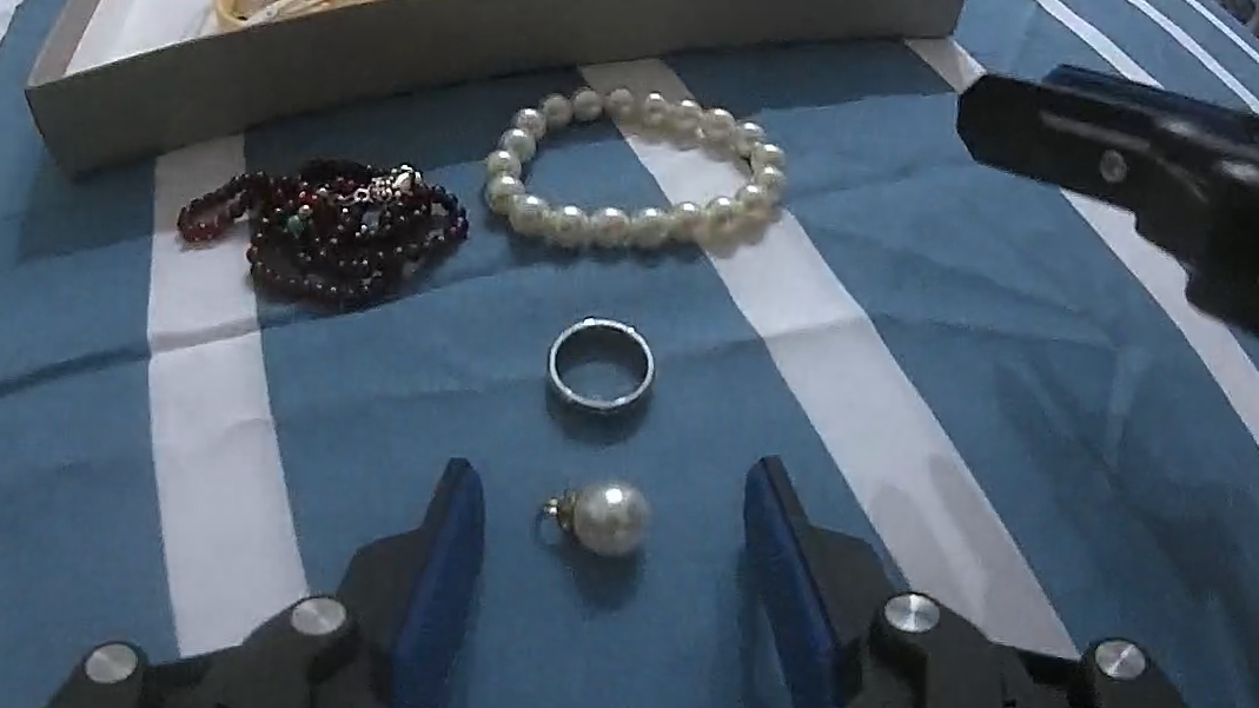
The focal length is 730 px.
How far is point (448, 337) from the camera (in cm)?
15.0
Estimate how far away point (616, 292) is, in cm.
16.1
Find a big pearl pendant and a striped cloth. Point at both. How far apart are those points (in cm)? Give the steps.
Big pearl pendant: at (609, 514), depth: about 11.8 cm
Striped cloth: at (14, 482), depth: about 11.3 cm
Gap across the image: about 13.0 cm
Depth gap = 11.8 - 11.3 = 0.5 cm
Straight-line distance = sqrt(gap across the image^2 + depth gap^2) = sqrt(13.0^2 + 0.5^2) = 13.0 cm
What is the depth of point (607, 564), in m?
0.12
